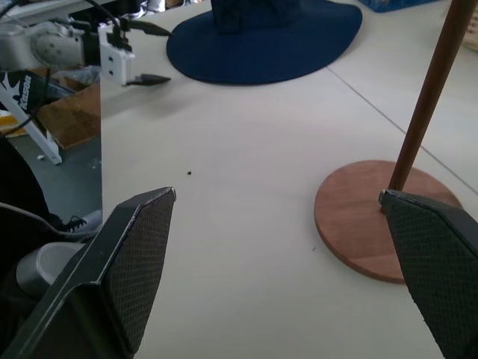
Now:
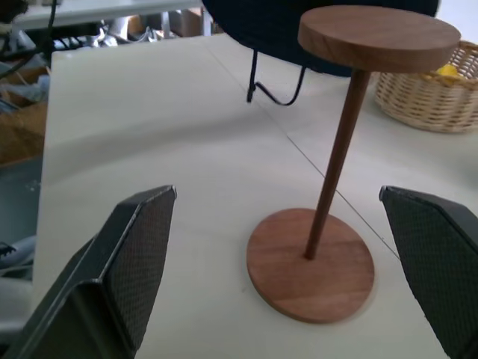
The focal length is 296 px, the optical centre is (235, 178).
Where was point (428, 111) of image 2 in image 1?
out of view
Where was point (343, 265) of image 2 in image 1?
hidden
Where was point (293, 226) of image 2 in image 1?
[365, 180]
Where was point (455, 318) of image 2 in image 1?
on the gripper
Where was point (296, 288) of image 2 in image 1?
[375, 245]
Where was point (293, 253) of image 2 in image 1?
[368, 208]
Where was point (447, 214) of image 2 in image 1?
on the gripper
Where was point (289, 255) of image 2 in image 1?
[364, 211]
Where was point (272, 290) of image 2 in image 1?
[348, 248]
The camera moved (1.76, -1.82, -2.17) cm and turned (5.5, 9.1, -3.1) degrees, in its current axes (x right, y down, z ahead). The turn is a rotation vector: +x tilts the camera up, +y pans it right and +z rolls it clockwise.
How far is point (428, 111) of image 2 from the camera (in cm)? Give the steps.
Same point in image 1: out of view, so can't triangulate
Depth ~ 49.2 cm
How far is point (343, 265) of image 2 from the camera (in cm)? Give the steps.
Same point in image 1: hidden, so can't triangulate
Depth ~ 31.1 cm
